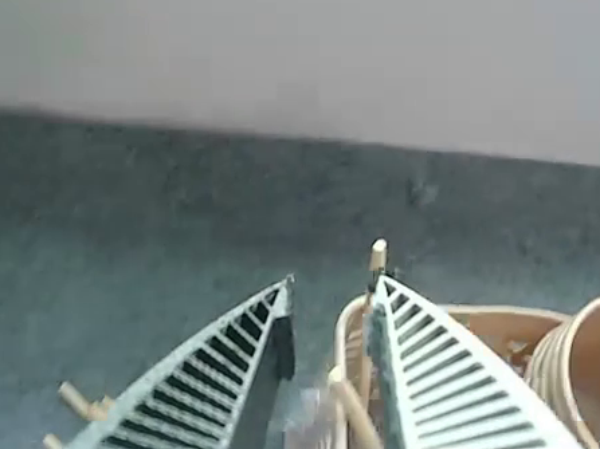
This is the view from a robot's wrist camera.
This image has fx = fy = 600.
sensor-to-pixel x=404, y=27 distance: 37.7 centimetres.
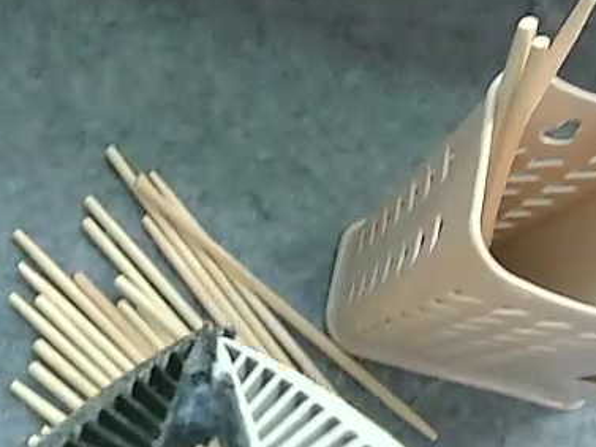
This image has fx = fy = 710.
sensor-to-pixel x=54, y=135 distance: 35.7 centimetres.
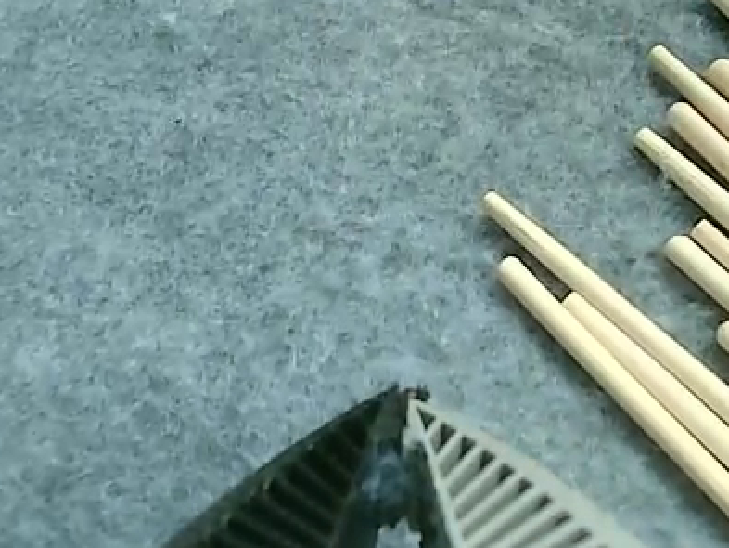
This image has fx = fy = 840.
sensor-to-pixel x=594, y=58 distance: 18.2 centimetres.
